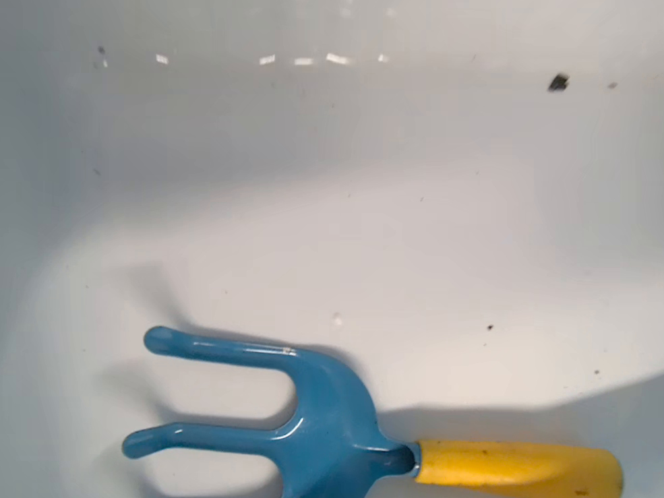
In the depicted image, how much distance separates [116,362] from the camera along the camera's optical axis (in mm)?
177

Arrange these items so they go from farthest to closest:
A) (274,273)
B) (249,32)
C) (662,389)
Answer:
1. (662,389)
2. (274,273)
3. (249,32)

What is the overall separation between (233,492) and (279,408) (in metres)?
0.03

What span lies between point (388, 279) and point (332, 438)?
63 mm

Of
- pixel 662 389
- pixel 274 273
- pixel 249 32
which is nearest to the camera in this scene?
pixel 249 32

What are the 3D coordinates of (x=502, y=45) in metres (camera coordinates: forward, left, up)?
(0.188, -0.075, 0.082)

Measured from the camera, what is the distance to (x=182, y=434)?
176mm

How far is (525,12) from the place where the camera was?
0.568ft

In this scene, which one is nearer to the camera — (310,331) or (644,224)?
(310,331)

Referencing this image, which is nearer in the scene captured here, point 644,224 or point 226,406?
point 226,406

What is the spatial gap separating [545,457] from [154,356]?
0.17 meters

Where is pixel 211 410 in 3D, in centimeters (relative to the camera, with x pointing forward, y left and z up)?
(18.1, 4.3, -5.8)

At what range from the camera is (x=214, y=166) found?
0.600 feet

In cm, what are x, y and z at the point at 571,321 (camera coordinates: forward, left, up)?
(20.2, -11.7, -3.4)

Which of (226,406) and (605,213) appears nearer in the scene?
(226,406)

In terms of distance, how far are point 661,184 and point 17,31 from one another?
0.864 ft

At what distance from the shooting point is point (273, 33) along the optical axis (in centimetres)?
16.8

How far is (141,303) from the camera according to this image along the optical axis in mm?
179

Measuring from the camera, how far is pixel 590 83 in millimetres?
202

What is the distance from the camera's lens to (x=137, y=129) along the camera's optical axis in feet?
0.58

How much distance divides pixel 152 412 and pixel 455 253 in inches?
5.14

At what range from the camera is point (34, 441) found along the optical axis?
0.510ft

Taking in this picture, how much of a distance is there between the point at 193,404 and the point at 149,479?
0.03 metres
